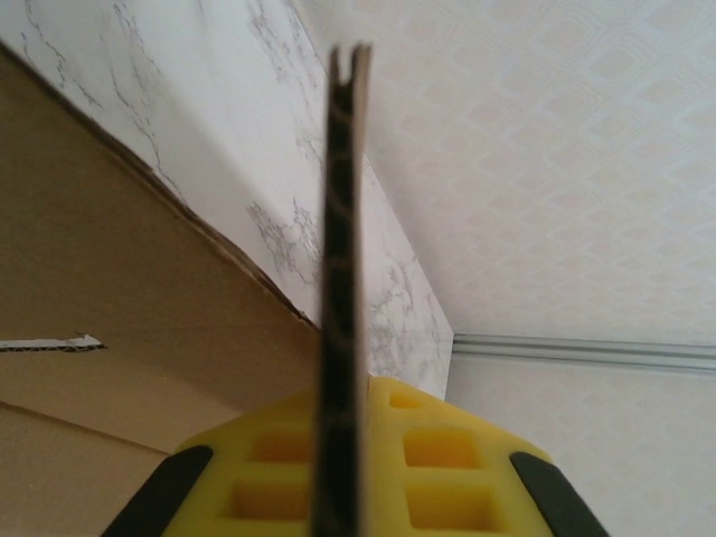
straight-line distance the surface at (191, 95) to the surface at (79, 331) ... 14 centimeters
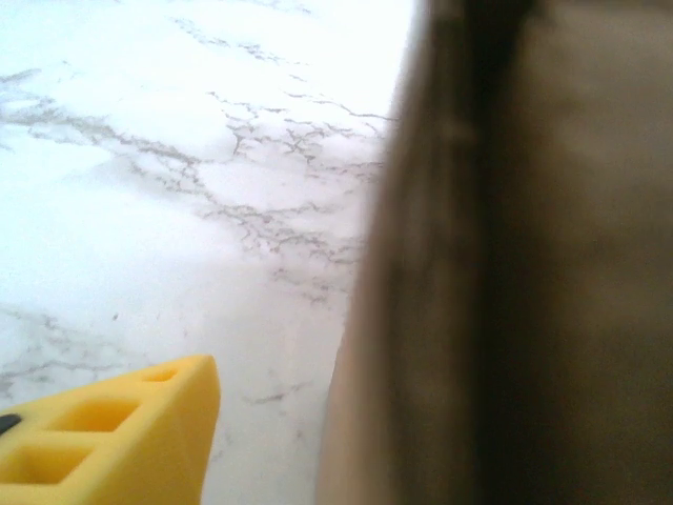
straight-line distance the surface at (77, 396) to the surface at (290, 183) ... 16 centimeters
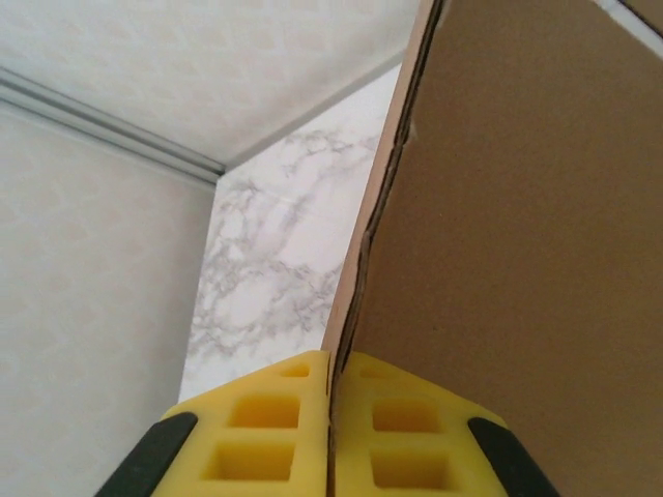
straight-line distance the surface at (357, 70) to the surface at (59, 439) ... 52 centimeters
